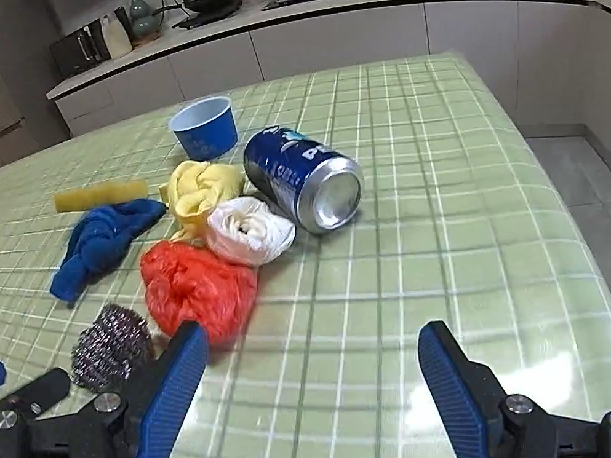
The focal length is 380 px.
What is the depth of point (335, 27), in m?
1.453
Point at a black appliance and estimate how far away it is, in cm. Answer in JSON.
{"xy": [79, 50], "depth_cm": 171.9}
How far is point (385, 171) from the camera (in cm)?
34.9
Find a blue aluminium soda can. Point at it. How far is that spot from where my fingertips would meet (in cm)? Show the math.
Where the fingertips would meet: pixel (313, 332), depth: about 12.9 cm
Blue aluminium soda can: pixel (301, 174), depth: about 26.8 cm
Forward = object depth - fingertip depth = 26.8 - 12.9 = 13.9 cm
Right of the fingertips: about -0.8 cm
Down from the fingertips: about -7.5 cm
Distance = sqrt(forward^2 + right^2 + down^2) = sqrt(13.9^2 + (-0.8)^2 + (-7.5)^2) = 15.8 cm
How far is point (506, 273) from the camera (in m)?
0.236
